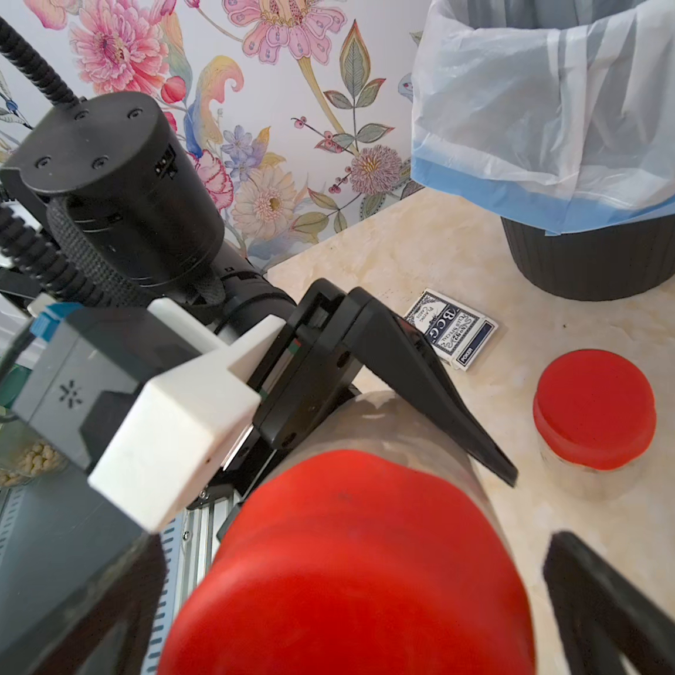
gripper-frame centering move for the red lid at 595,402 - Right by 15.3 centimeters and down by 5.9 centimeters
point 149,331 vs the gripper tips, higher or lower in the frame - Higher
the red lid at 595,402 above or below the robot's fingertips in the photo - Above
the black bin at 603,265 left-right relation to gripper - Right
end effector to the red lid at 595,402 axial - 14.6 centimeters
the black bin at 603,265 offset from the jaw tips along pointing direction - 29.3 centimeters
